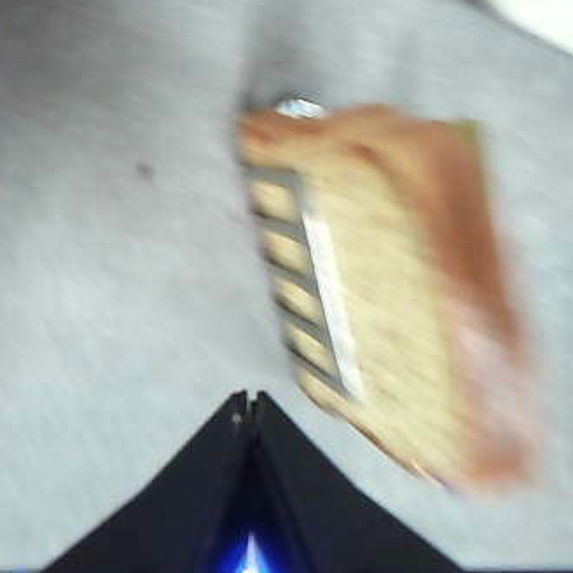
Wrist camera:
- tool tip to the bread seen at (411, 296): 0.086 m
